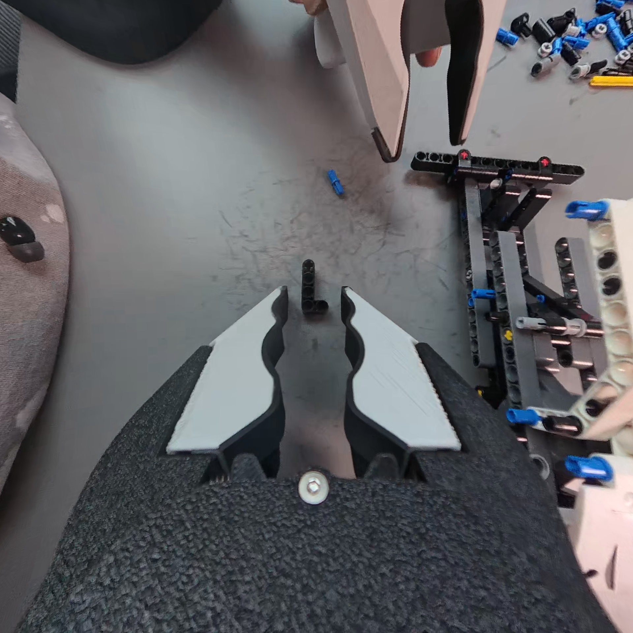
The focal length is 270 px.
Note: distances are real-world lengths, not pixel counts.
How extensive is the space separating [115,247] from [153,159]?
62 millimetres

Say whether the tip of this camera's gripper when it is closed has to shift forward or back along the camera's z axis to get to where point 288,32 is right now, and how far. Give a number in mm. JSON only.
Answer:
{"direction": "forward", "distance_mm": 34}

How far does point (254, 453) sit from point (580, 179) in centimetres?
25.0

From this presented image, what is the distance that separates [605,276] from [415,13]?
0.488ft

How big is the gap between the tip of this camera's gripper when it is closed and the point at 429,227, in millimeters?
83

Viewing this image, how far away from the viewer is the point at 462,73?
11.6 cm

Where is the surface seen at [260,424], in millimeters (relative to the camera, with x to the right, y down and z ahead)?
(-14, 28, 68)

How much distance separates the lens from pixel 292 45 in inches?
7.29

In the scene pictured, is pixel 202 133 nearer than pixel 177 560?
No

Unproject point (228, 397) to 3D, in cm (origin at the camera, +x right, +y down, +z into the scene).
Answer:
(-2.5, 2.3, 7.5)

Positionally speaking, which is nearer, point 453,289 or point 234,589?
point 234,589

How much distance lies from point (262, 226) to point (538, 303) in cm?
15.2

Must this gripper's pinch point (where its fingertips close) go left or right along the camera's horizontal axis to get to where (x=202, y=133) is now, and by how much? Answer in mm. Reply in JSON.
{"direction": "left", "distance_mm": 75}

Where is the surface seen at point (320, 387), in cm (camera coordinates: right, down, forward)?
(0.3, 4.0, 15.1)

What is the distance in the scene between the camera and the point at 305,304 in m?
0.154

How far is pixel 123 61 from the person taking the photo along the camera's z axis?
0.585ft

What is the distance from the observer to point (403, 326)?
0.516ft

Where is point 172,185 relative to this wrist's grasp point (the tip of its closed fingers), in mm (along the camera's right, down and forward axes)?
(-91, -68, 15)

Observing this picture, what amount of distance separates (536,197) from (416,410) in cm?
13.9

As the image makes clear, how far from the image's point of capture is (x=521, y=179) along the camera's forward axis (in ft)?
0.522

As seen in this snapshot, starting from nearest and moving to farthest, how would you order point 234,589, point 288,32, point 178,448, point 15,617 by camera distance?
point 234,589, point 178,448, point 15,617, point 288,32

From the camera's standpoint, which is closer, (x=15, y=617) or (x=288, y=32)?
(x=15, y=617)

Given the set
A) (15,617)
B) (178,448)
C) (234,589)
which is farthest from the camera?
(15,617)

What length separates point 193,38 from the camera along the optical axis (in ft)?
0.604

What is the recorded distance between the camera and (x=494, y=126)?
7.03 inches

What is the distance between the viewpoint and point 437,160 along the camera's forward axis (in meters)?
0.161
